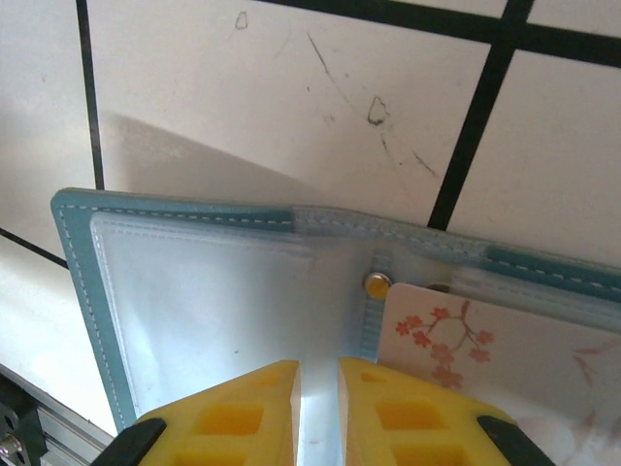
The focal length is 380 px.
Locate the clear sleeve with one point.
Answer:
(214, 321)

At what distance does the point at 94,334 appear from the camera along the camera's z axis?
109 mm

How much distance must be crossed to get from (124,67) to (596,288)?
0.388 ft

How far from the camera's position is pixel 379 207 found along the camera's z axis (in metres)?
0.08

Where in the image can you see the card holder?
[82, 263]

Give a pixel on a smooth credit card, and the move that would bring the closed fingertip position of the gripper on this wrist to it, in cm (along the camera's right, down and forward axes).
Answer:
[466, 340], offset (3.1, -1.3, -1.3)

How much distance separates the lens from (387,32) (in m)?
0.07

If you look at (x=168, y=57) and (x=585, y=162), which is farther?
(x=168, y=57)

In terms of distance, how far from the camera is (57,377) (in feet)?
0.63

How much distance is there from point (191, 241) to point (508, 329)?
0.07m

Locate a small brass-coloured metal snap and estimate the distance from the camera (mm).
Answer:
[375,283], 85 mm

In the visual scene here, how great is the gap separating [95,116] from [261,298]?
0.238ft

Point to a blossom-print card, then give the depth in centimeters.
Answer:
(485, 340), 7.9 centimeters

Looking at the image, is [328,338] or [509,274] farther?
[328,338]

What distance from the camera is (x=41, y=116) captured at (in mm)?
120

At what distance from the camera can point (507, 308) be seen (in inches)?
2.96

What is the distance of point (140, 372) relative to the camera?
0.12 meters

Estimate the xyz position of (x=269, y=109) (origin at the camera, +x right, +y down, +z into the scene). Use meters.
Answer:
(-0.009, -0.029, 0.086)

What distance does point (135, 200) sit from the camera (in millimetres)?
88

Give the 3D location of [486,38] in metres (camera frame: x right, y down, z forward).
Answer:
(0.030, -0.034, 0.064)

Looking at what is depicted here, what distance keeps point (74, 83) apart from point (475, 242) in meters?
0.12

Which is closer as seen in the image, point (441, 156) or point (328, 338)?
point (441, 156)
